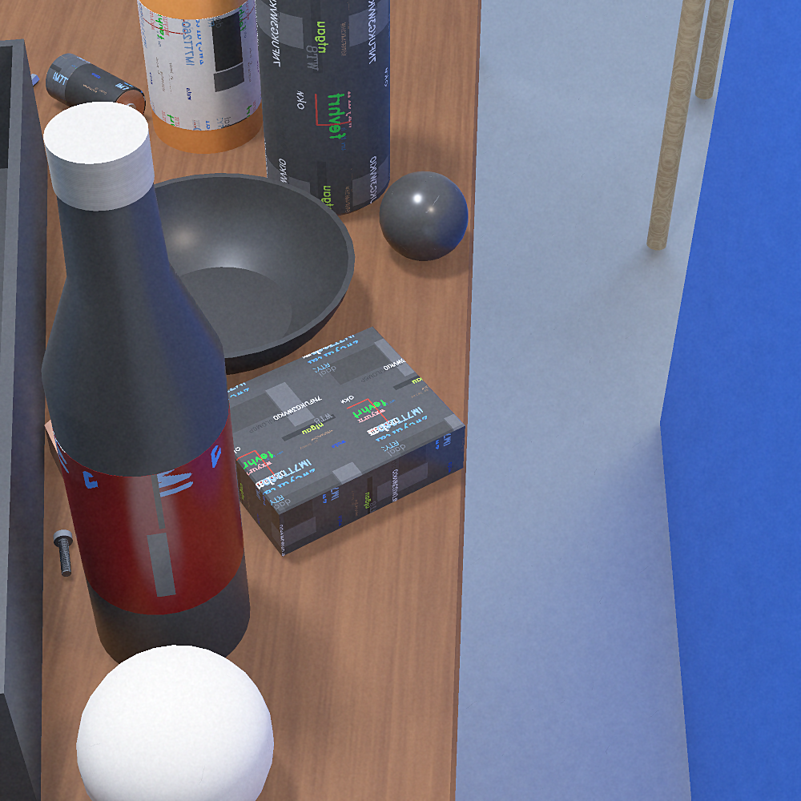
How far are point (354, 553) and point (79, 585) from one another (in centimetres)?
11.0

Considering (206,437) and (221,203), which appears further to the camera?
(221,203)

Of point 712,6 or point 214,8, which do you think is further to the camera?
point 712,6

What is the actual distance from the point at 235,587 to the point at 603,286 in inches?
64.33

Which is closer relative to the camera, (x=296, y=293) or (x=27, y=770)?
(x=27, y=770)

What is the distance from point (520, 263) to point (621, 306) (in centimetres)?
15.8

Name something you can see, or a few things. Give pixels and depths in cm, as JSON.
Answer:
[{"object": "ball", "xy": [424, 215], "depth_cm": 74.4}, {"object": "bolt", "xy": [63, 545], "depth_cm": 64.3}]

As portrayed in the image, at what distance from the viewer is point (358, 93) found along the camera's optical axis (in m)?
0.744

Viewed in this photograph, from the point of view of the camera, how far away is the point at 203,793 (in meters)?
0.518

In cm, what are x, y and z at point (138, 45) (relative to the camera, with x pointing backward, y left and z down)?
(-90.4, 14.8, -20.1)

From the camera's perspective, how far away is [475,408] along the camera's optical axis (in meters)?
2.013

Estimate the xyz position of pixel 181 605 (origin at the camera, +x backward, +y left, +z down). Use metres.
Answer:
(-0.575, 0.079, 0.074)

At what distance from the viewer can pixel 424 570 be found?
64.2 cm

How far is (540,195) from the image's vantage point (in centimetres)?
231.4

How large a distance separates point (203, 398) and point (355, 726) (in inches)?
5.92

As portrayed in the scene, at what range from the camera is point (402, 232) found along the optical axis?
2.457 feet

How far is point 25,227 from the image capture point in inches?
27.53

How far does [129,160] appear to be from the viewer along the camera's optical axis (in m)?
0.455
